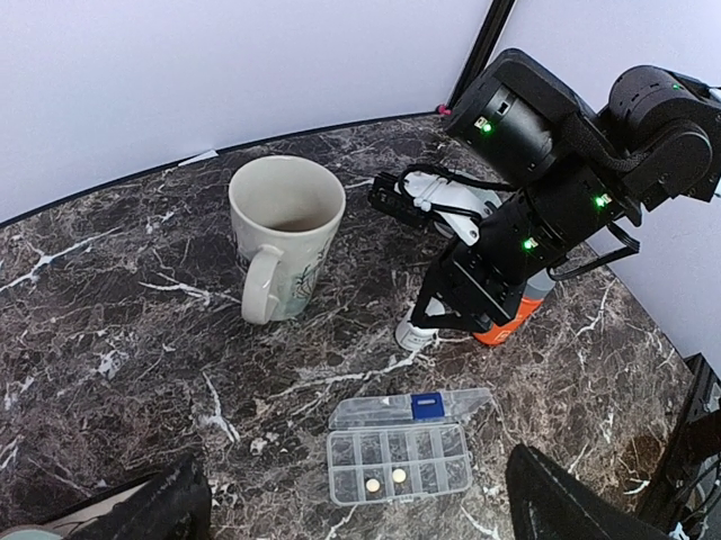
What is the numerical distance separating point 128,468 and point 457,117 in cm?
35.4

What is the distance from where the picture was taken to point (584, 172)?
195mm

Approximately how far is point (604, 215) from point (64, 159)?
22.21 inches

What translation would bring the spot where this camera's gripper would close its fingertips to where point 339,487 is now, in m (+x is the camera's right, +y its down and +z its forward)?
(-0.012, 0.127, 0.197)

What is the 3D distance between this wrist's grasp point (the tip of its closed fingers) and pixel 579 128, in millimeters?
198

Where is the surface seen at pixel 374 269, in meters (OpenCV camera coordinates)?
(0.027, -0.003, 0.447)

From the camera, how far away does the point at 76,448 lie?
250 mm

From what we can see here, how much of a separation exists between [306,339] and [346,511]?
0.168m

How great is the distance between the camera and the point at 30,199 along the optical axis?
38.5 cm

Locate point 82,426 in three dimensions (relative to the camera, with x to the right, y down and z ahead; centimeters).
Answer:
(-23.5, 13.6, 26.3)

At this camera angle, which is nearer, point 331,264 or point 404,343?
point 404,343

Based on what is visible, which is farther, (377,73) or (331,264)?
(377,73)

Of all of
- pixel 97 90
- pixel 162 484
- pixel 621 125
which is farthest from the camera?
pixel 97 90

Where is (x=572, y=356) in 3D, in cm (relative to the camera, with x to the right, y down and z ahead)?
(28.6, 10.9, 43.5)

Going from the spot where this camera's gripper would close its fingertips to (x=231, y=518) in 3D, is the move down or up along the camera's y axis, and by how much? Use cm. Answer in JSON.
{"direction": "down", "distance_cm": 14.3}

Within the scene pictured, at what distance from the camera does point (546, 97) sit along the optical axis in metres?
0.179

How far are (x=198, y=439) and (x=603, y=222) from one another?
0.344 metres

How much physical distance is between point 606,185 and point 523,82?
77 millimetres

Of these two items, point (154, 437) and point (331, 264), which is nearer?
point (154, 437)

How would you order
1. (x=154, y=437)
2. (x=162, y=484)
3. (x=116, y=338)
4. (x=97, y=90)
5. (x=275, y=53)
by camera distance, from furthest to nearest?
(x=275, y=53), (x=97, y=90), (x=116, y=338), (x=154, y=437), (x=162, y=484)

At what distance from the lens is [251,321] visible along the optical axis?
27.0 centimetres

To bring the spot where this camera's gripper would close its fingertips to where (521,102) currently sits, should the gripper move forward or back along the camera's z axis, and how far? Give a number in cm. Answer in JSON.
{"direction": "forward", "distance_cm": 9.4}

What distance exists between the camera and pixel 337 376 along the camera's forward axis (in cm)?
35.6

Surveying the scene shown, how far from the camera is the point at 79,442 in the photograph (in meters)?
0.254

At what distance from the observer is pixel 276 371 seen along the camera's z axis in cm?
34.5

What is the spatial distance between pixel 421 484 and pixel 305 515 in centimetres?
10.6

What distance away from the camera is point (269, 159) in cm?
31.3
